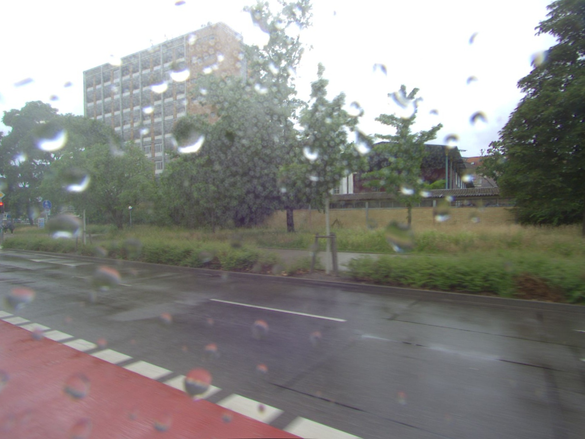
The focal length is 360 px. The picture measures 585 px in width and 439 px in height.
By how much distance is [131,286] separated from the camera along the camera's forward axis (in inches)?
353

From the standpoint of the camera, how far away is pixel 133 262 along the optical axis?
14.1 m

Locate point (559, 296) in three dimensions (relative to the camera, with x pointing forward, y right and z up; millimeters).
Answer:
(7112, 5042, -1413)

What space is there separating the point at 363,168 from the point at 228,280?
536 centimetres

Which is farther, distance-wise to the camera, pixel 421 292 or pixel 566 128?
pixel 566 128

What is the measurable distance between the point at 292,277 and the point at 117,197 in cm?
2737

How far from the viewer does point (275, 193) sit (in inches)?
860

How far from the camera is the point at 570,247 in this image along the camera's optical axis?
1303cm

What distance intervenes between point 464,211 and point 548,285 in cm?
2178

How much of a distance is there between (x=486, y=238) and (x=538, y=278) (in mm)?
7681

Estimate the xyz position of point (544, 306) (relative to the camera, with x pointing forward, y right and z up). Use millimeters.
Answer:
(7027, 4727, -1575)

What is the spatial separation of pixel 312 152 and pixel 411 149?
11048mm

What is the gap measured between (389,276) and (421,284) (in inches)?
44.8

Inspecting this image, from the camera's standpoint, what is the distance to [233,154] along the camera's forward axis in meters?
23.4

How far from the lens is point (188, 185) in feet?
67.2

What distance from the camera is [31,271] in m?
11.5

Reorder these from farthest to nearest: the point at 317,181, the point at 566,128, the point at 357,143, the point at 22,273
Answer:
the point at 566,128 → the point at 22,273 → the point at 317,181 → the point at 357,143

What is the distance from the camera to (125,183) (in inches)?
1259

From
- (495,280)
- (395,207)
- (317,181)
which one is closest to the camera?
(495,280)

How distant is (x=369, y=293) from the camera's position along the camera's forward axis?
8756 millimetres

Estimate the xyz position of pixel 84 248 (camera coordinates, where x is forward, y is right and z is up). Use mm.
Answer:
(16841, -10125, -1343)

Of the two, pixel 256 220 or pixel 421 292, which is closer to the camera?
pixel 421 292

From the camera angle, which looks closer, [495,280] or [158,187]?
[495,280]
